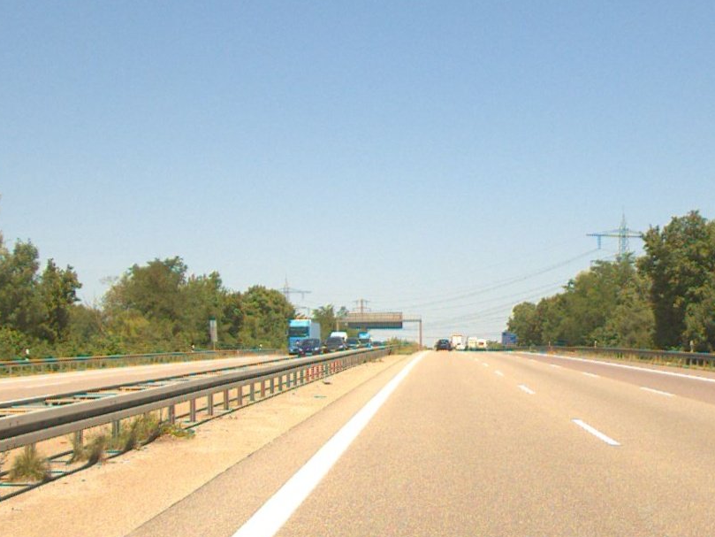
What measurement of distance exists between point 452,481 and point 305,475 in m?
1.61

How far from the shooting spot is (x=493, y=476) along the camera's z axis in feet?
49.8

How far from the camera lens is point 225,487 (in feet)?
46.3

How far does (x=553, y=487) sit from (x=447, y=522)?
2.94m

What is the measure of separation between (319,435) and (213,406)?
22.6 feet

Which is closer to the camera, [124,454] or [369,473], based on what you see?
[369,473]

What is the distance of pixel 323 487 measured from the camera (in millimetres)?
14201

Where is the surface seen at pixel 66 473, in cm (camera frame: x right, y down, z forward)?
(-313, 212, 1567)

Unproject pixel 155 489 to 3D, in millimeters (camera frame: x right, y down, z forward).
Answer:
(-1945, 2041, 13954)

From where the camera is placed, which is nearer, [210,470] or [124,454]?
[210,470]

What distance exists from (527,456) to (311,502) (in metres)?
5.44

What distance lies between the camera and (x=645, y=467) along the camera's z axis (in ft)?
52.8

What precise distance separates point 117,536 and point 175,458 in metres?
6.70

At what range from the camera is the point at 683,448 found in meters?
19.2

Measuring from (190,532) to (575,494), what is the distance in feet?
14.0

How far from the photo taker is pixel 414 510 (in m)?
12.2

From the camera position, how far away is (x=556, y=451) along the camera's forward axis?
18.3m

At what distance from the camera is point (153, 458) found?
1741cm

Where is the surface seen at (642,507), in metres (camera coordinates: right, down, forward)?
(2.54, 2.03, 12.53)

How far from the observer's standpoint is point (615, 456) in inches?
697

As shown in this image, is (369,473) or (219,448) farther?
(219,448)
